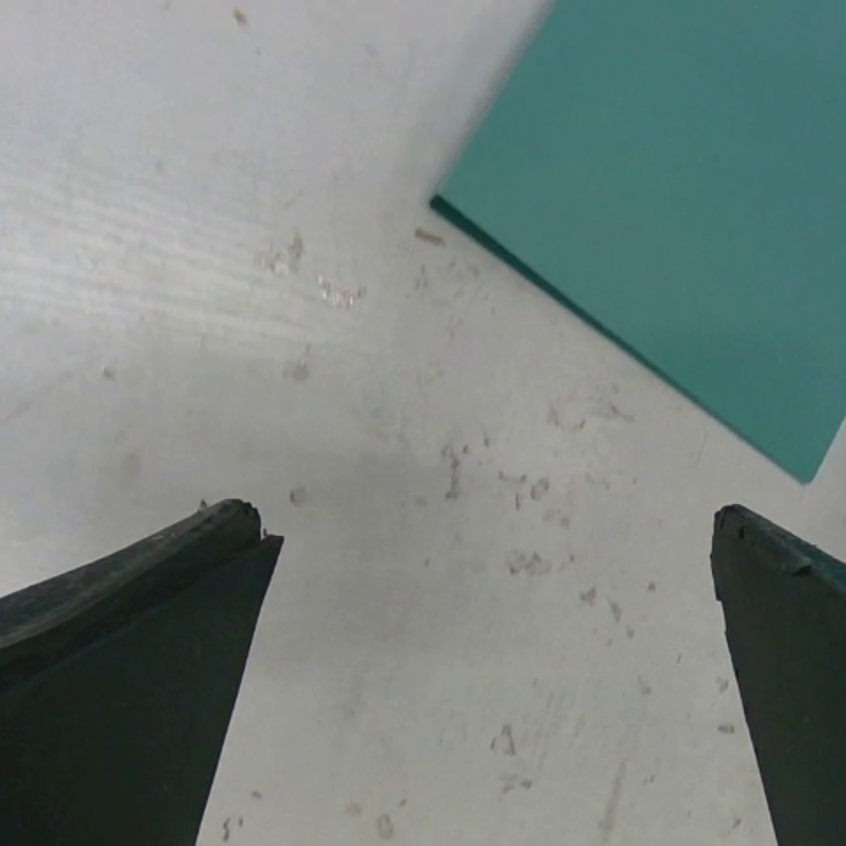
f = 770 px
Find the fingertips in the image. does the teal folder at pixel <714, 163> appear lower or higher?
Higher.
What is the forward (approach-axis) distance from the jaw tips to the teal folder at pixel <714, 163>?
8.8 inches.
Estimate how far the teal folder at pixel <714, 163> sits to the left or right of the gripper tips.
3.7 inches right.
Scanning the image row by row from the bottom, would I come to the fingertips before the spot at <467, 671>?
No.
